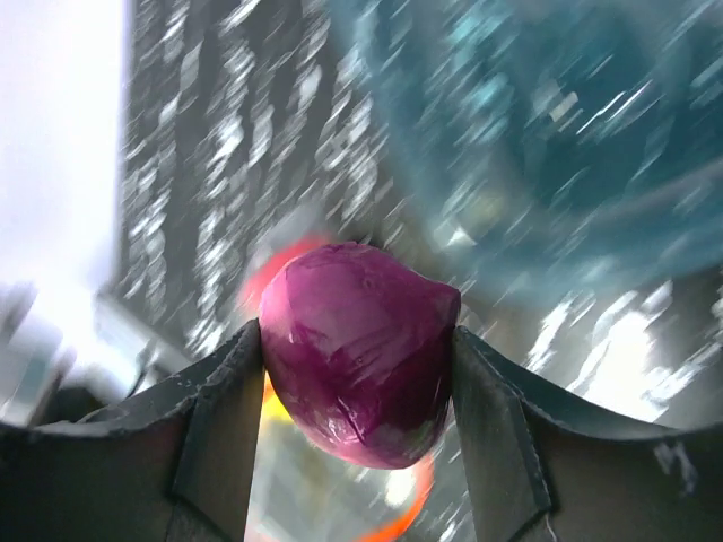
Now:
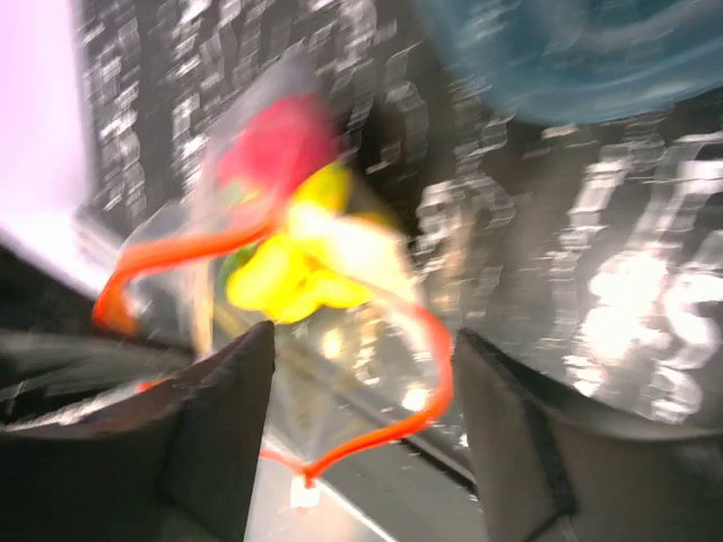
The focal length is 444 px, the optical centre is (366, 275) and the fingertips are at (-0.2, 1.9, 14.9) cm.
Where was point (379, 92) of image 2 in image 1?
[377, 235]
